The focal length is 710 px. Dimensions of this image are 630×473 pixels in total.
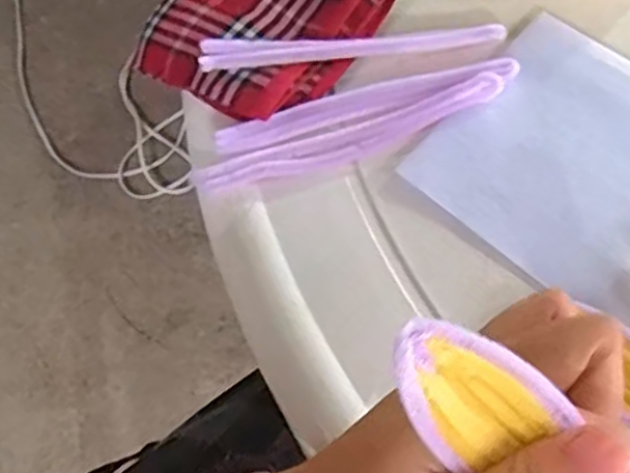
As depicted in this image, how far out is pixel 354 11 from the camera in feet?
1.135

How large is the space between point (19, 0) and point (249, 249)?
1.252 meters

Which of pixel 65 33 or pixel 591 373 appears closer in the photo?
pixel 591 373

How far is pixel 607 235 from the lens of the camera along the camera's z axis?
304mm

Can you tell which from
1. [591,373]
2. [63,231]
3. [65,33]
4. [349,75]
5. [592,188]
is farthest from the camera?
[65,33]

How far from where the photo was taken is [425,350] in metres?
0.168

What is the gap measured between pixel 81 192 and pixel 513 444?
1126mm

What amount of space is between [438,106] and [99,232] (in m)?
0.944

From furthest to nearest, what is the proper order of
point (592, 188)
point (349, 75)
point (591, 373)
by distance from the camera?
point (349, 75)
point (592, 188)
point (591, 373)

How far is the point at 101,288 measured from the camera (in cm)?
113.7

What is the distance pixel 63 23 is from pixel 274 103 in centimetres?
113.9

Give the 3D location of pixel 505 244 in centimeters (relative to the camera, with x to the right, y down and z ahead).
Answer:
(8.4, 0.3, 30.8)

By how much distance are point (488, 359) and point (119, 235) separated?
1.067m

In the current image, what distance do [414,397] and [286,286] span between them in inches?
5.77

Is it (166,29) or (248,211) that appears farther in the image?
(166,29)

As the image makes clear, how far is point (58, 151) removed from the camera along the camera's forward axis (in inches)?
48.20

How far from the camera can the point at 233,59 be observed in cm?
33.5

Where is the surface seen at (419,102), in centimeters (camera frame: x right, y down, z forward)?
(4.9, -6.4, 33.1)

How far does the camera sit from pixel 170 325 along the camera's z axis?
111.0 cm

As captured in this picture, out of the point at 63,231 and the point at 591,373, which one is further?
the point at 63,231

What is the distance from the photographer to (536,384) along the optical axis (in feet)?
0.563

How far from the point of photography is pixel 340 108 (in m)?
0.334

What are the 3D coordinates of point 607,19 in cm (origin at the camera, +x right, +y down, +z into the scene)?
(14.9, -11.0, 34.8)
